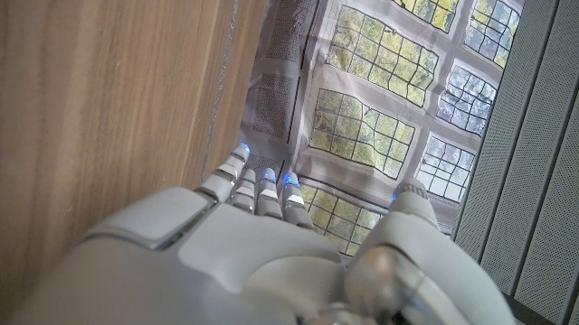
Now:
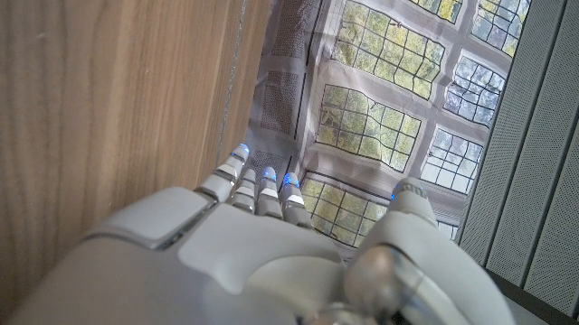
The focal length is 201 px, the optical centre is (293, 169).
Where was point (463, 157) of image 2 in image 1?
[456, 165]
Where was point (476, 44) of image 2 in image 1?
[468, 54]
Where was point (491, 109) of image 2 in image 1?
[483, 118]
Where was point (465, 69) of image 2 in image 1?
[458, 79]
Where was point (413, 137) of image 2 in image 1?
[407, 144]
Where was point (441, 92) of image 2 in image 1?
[435, 100]
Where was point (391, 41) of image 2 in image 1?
[385, 47]
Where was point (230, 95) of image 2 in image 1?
[220, 95]
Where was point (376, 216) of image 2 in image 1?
[369, 223]
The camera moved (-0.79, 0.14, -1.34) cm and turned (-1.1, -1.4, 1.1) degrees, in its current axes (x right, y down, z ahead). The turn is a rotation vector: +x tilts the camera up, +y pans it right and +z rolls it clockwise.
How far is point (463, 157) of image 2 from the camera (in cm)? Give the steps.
Same point in image 1: (456, 165)
Lens distortion: small
Corrected for the turn = (456, 165) rotated by (1.1, 1.4, -1.1) degrees = (464, 158)
Parallax in x = 464 − 463 = 1 px, too small to triangulate
Depth by eye ≈ 68.9 cm
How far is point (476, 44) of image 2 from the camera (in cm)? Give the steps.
Same point in image 1: (468, 54)
Lens distortion: small, but non-square pixels can throw off triangulation
Depth by eye ≈ 64.1 cm
